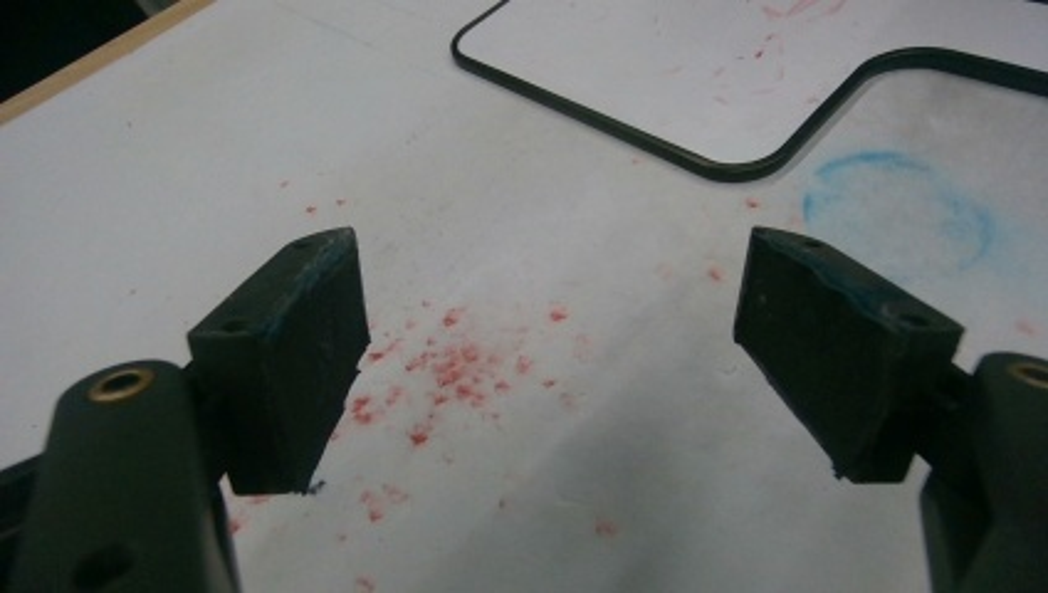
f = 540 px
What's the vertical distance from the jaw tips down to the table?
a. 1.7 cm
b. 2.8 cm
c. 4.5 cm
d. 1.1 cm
c
